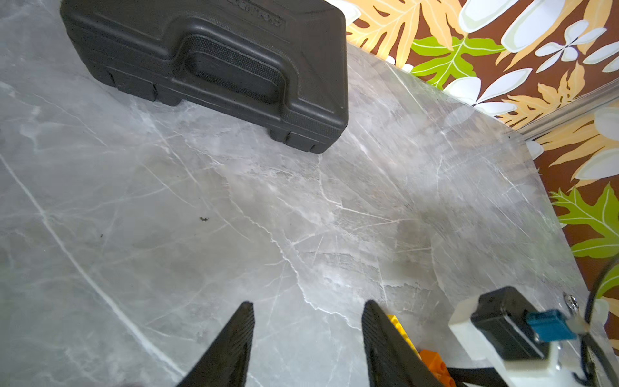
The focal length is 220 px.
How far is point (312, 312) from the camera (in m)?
0.206
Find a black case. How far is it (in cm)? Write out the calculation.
Position in the image: (252, 59)
Endpoints: (93, 76), (346, 76)
Apparent span = 346 - 93 = 253 px
Physical span ≈ 23.2 cm
Depth = focal length * physical span / apparent span = 220 * 23.2 / 253 = 20.2 cm
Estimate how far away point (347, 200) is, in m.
0.269
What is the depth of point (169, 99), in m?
0.201
